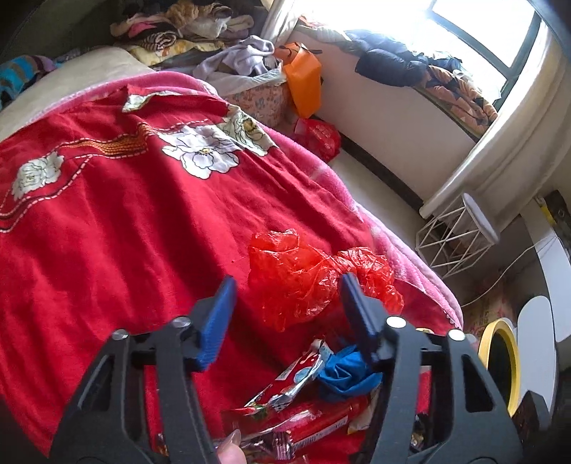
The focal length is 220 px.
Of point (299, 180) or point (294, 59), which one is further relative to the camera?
point (294, 59)

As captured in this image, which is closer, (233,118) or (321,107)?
(233,118)

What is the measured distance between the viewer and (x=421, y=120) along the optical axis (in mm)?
995

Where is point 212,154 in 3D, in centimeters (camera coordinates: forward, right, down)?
(23.2, -8.4, -8.4)

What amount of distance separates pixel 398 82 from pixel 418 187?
0.678m

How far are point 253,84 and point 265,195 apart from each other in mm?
1019

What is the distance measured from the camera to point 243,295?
0.463ft

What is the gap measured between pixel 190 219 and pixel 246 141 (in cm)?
16.4

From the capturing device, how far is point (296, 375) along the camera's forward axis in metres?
0.112

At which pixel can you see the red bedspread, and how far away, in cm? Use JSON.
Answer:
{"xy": [106, 221], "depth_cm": 14.7}

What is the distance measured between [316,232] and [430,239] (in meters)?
1.240

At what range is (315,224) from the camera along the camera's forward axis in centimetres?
20.8

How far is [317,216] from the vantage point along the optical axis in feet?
0.687

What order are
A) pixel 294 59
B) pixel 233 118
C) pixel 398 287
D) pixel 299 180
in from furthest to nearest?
pixel 294 59
pixel 233 118
pixel 299 180
pixel 398 287

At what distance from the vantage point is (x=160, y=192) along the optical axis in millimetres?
173

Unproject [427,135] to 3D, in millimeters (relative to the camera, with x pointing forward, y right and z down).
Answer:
(1019, 839, -541)

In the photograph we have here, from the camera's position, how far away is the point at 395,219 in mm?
1179

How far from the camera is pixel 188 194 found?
6.66 inches
